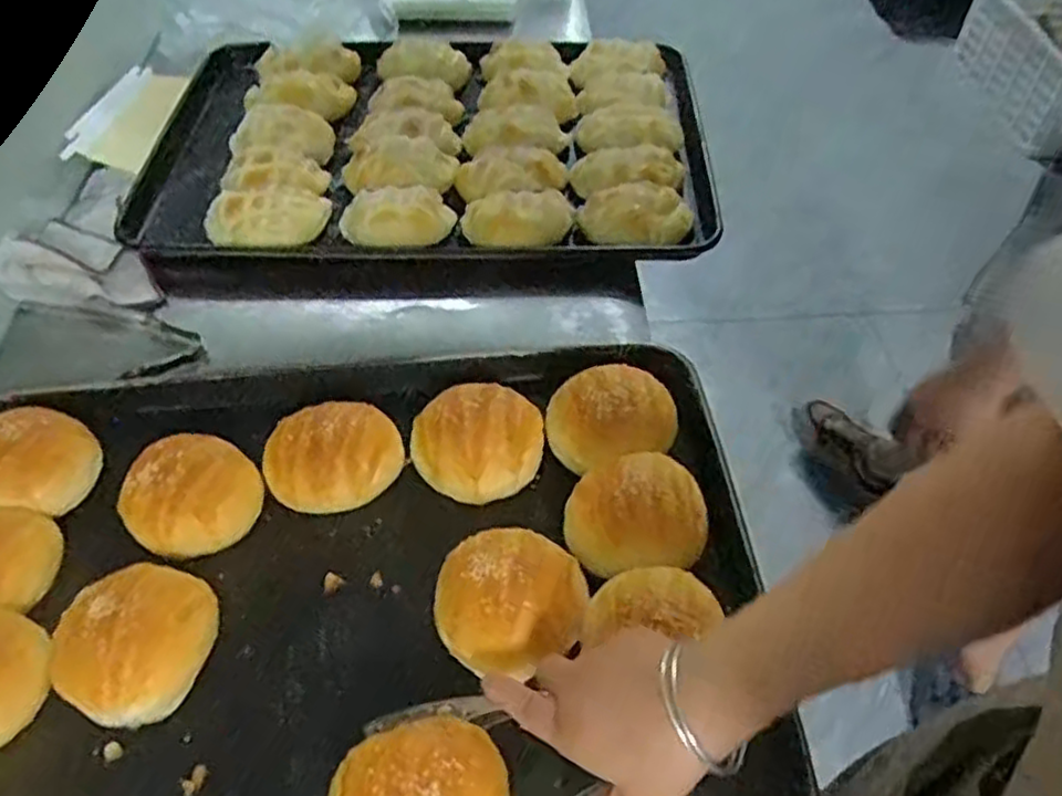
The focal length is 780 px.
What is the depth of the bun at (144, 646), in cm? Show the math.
Edges: (50, 640), (216, 640)
True size: about 10.6 cm
Size in the image = 216 - 50 = 166 px
Distance = focal length * true size / size in the image = 780 * 10.6 / 166 = 49.8 cm
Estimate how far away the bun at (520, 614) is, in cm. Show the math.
Edges: (432, 604), (587, 604)
True size: about 10.2 cm
Size in the image = 587 - 432 = 155 px
Distance = focal length * true size / size in the image = 780 * 10.2 / 155 = 51.3 cm
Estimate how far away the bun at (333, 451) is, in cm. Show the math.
Edges: (262, 458), (405, 458)
True size: about 10.6 cm
Size in the image = 405 - 262 = 143 px
Distance = focal length * true size / size in the image = 780 * 10.6 / 143 = 57.8 cm
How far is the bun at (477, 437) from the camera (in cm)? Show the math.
Edges: (409, 443), (544, 443)
True size: about 10.2 cm
Size in the image = 544 - 409 = 135 px
Distance = focal length * true size / size in the image = 780 * 10.2 / 135 = 58.9 cm
